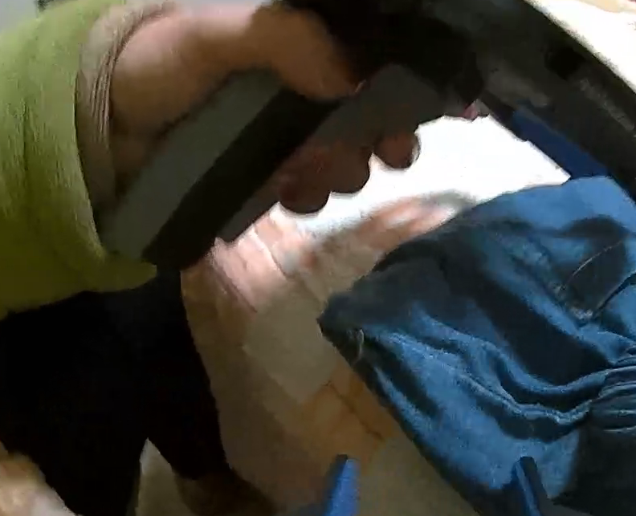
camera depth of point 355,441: 17.5 cm
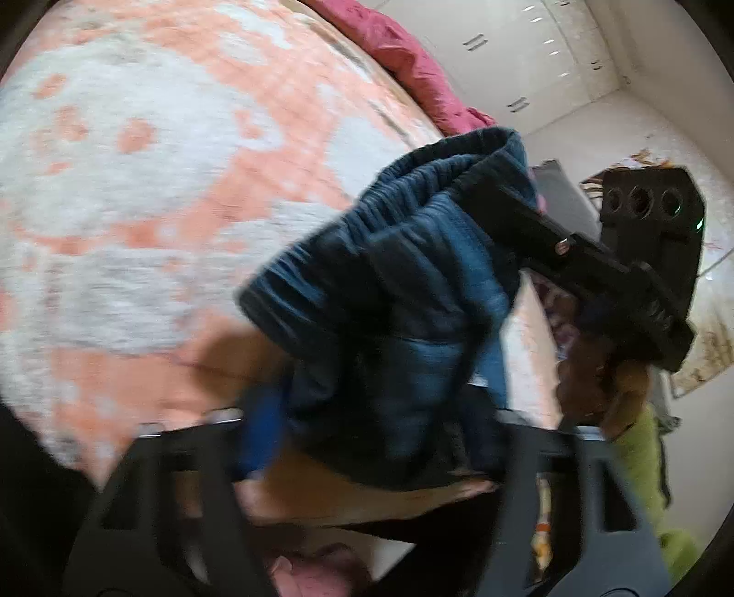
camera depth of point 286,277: 9.2 cm
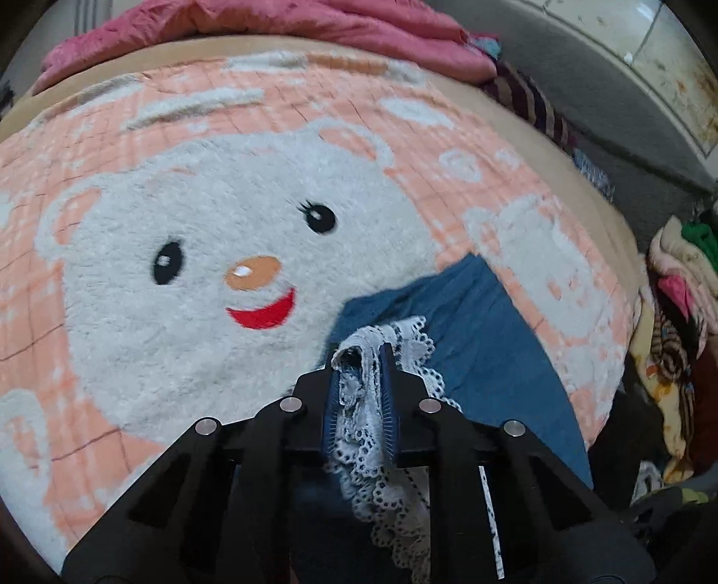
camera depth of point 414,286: 17.6 cm
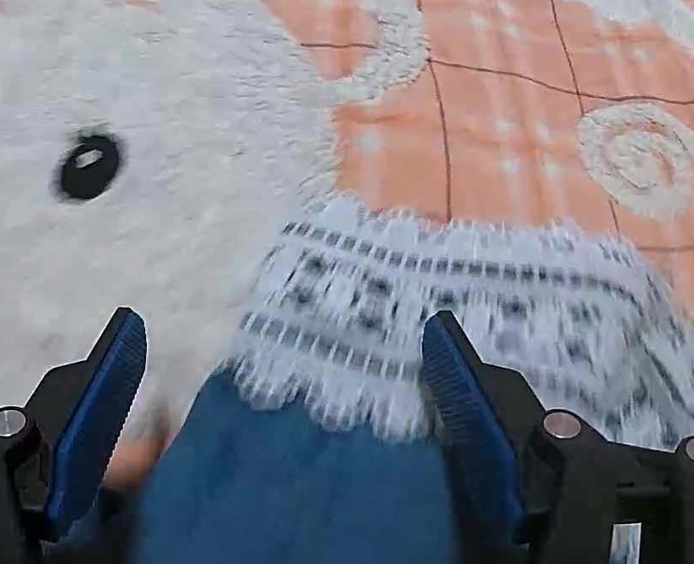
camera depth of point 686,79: 22.6 cm
